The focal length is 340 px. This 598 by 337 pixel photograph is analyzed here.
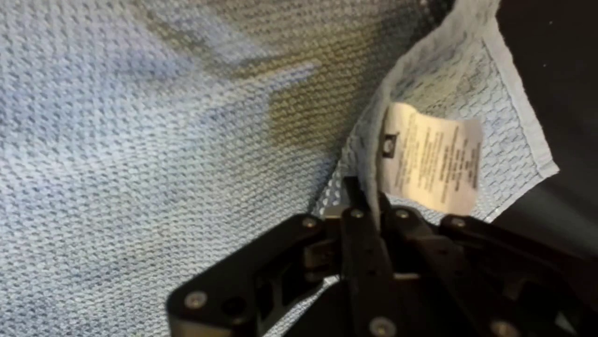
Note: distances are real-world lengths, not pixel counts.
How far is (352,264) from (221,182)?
10.1cm

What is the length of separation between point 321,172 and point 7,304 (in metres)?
0.176

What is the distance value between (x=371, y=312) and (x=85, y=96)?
5.44 inches

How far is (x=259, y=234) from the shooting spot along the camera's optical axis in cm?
20.3

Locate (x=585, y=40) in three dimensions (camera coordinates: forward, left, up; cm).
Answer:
(22.5, -18.6, 8.4)

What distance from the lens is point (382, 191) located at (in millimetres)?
150

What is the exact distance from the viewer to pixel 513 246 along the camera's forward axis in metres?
0.106

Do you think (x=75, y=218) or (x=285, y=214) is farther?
(x=285, y=214)

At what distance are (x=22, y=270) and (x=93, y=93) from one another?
0.102 metres

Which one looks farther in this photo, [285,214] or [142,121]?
[285,214]

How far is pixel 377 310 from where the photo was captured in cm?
7.3

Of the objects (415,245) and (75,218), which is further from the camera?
(75,218)

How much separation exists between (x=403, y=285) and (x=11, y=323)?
8.05 inches

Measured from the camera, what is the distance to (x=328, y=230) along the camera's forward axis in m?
0.127

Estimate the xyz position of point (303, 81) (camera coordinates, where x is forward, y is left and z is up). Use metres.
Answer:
(0.166, -0.001, 0.043)

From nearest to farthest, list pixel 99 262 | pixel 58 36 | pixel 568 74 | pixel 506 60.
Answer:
pixel 58 36, pixel 99 262, pixel 506 60, pixel 568 74

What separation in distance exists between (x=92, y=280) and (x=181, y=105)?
110 mm

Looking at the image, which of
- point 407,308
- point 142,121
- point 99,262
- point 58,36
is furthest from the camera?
point 99,262

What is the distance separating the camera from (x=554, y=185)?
0.960 ft

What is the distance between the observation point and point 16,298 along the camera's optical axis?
175mm

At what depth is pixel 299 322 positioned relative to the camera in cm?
8.2

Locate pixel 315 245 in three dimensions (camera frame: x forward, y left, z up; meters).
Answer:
(0.118, -0.005, -0.026)

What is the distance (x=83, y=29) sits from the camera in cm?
13.1
